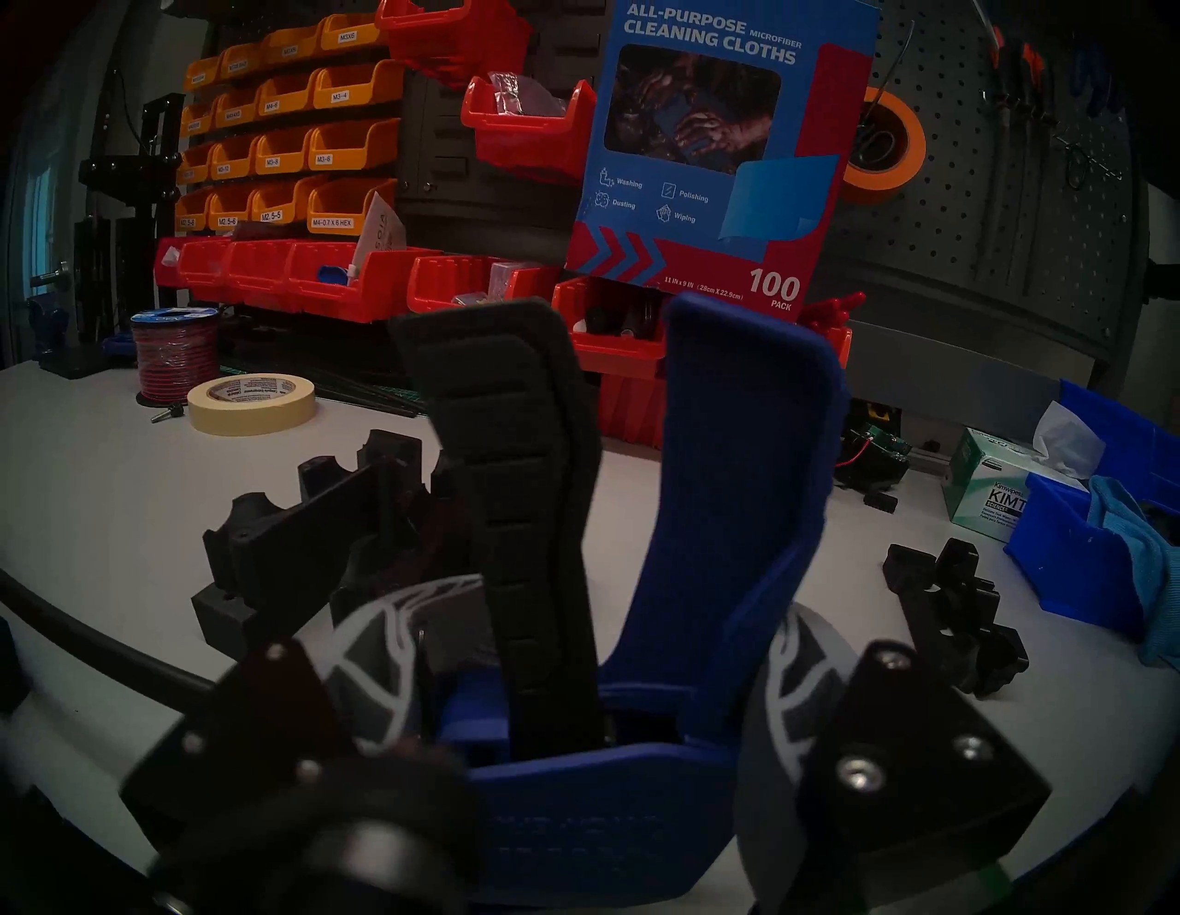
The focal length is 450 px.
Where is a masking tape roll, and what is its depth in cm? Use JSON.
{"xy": [243, 405], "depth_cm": 35.5}
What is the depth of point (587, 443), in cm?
7.7
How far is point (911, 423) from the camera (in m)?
0.612
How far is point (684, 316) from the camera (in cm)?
7.4
